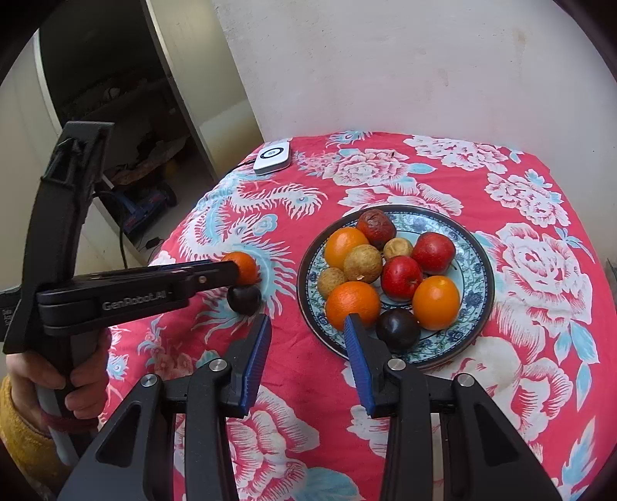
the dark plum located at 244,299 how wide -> 27 mm
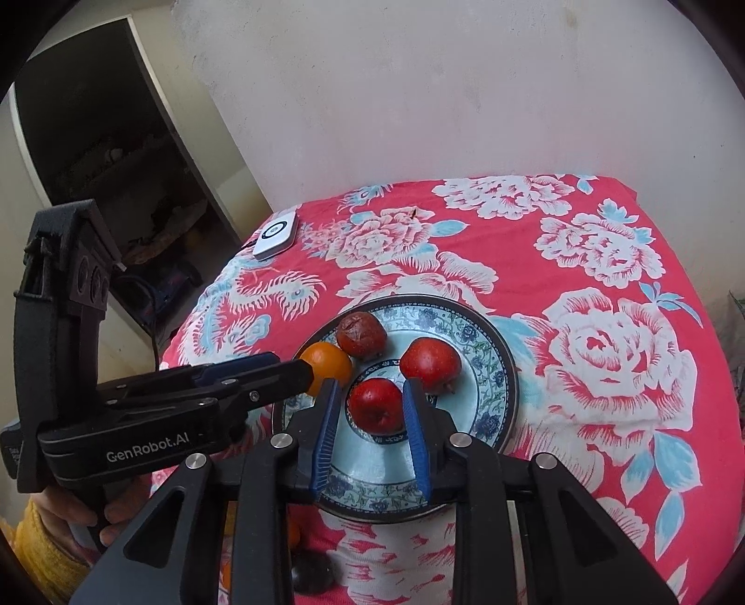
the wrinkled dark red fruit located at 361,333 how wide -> 33 mm
